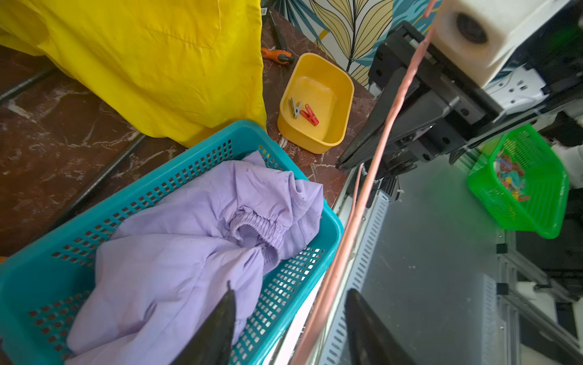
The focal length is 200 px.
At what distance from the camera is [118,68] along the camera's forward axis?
299 mm

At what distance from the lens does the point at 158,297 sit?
0.775 feet

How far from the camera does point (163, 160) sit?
1.258 ft

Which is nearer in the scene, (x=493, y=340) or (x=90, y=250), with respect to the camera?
(x=90, y=250)

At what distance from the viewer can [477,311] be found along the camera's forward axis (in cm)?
51.2

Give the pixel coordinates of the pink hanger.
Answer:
[388,125]

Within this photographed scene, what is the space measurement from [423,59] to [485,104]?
0.171 feet

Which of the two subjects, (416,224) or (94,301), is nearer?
(94,301)

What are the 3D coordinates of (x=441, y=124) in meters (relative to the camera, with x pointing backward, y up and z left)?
(-0.171, 0.045, -0.126)

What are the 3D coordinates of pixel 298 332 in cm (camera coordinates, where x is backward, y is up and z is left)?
(-36.5, -25.3, -1.4)

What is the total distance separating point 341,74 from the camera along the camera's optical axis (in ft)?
1.84

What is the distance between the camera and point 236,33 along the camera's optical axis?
0.23 metres

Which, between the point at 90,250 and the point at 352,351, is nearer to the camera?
the point at 352,351

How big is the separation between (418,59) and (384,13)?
1.864ft

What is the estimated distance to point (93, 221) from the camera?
0.778 ft

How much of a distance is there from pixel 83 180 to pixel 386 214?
617mm

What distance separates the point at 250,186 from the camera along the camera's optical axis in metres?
0.34

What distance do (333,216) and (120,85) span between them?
399 mm
